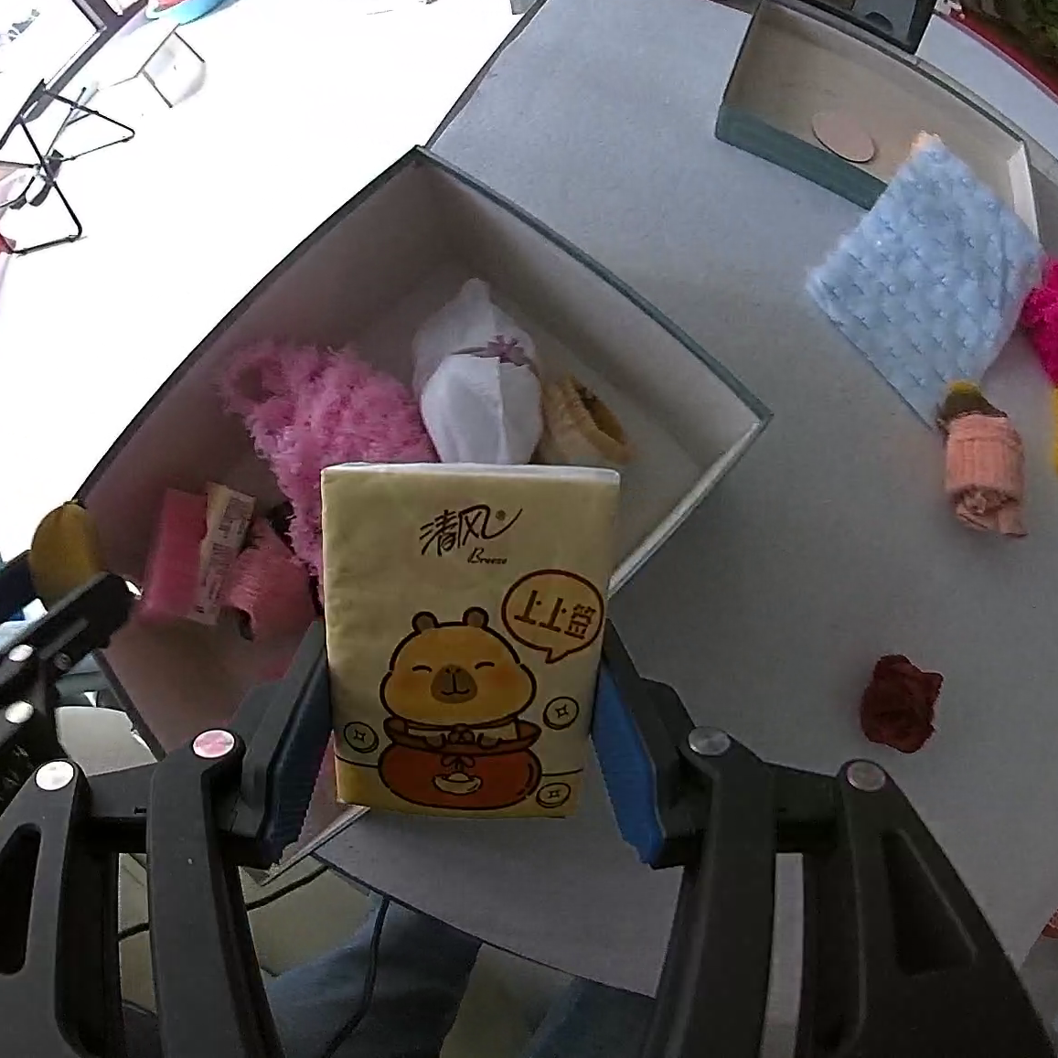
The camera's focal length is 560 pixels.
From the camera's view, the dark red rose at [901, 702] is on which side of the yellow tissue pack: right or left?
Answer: Right.
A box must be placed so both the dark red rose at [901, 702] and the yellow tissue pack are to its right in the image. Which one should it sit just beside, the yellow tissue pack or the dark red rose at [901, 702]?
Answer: The yellow tissue pack.
